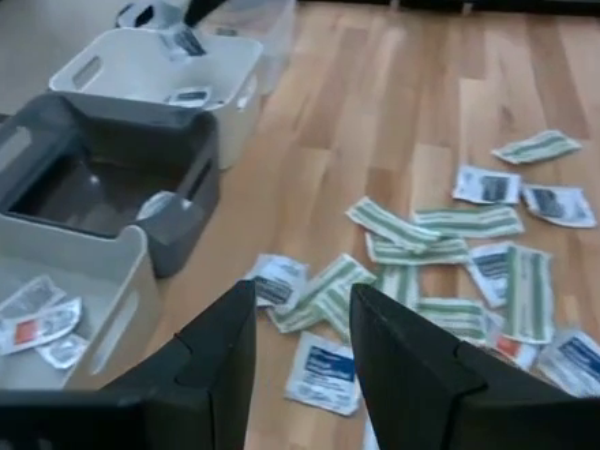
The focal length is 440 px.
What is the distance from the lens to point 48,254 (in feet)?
1.17

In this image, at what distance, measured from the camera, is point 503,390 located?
6.1 cm

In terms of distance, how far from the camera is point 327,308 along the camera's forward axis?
0.34 meters

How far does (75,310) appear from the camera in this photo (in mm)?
336

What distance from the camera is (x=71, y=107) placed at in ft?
1.39

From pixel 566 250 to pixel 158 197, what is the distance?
36.1 cm

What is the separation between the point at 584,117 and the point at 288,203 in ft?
1.15

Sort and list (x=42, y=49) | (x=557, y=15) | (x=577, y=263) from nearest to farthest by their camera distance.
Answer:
(x=577, y=263) < (x=557, y=15) < (x=42, y=49)

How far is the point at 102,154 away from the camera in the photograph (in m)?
0.46

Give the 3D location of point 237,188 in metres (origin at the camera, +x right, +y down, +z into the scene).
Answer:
(-0.062, -0.036, 0.437)

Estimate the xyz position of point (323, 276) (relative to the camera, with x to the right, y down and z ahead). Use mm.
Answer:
(19, 42, 362)

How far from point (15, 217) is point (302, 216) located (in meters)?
0.24

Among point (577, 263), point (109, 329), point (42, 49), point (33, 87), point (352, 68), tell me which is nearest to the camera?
point (109, 329)

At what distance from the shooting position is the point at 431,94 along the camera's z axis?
544 millimetres

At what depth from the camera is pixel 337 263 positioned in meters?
0.37

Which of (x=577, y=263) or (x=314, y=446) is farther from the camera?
(x=577, y=263)

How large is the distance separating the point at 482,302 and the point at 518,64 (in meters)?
0.39

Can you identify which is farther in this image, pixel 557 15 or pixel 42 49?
pixel 42 49

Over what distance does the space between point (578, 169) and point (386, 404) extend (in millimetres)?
455

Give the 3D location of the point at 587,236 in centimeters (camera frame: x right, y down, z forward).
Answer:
(24.5, 1.0, 39.1)

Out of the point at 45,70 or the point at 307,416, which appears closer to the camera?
the point at 307,416

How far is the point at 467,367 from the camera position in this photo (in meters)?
0.07

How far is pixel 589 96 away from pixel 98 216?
0.56 meters
